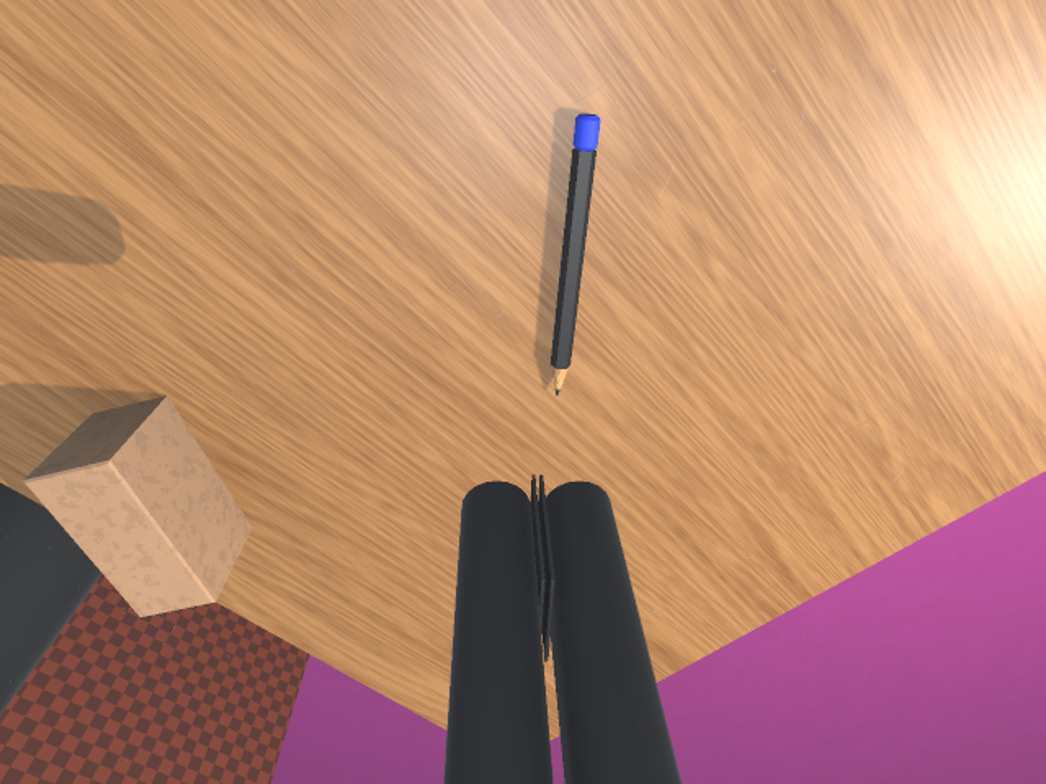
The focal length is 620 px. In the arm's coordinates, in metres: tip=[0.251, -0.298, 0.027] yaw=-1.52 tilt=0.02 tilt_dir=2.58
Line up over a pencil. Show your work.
Pencil: pixel (574, 242)
Where the gripper would land: (520, 296)
Offset right in the picture ≈ 0.016 m
Offset up in the picture ≈ 0.021 m
Picture right, in the arm's axes = (cos(yaw), sin(yaw)) = (cos(-1.52), sin(-1.52)) = (0.051, -0.999)
Picture up, in the arm's axes = (-sin(yaw), cos(yaw)) = (0.999, 0.051)
Move = offset right * picture right + offset up * picture up = 0.016 * (0.051, -0.999) + 0.021 * (0.999, 0.051) = (0.022, -0.015) m
Target = tip + move = (0.251, -0.298) + (0.022, -0.015) = (0.273, -0.313) m
Length of the move = sqrt(0.022^2 + (-0.015)^2) = 0.027 m
Lined up already (within 0.02 m)? 0.027 >= 0.02, so no
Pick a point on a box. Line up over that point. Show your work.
Box: pixel (144, 507)
Where the gripper would land: (520, 296)
Offset right in the picture ≈ -0.119 m
Offset up in the picture ≈ -0.058 m
Picture right, in the arm's axes = (cos(yaw), sin(yaw)) = (cos(-1.52), sin(-1.52)) = (0.051, -0.999)
Picture up, in the arm's axes = (-sin(yaw), cos(yaw)) = (0.999, 0.051)
Move = offset right * picture right + offset up * picture up = -0.119 * (0.051, -0.999) + (-0.058) * (0.999, 0.051) = (-0.064, 0.116) m
Target = tip + move = (0.251, -0.298) + (-0.064, 0.116) = (0.187, -0.182) m
Length of the move = sqrt((-0.064)^2 + 0.116^2) = 0.132 m
Lined up already (within 0.02 m)? 0.132 >= 0.02, so no
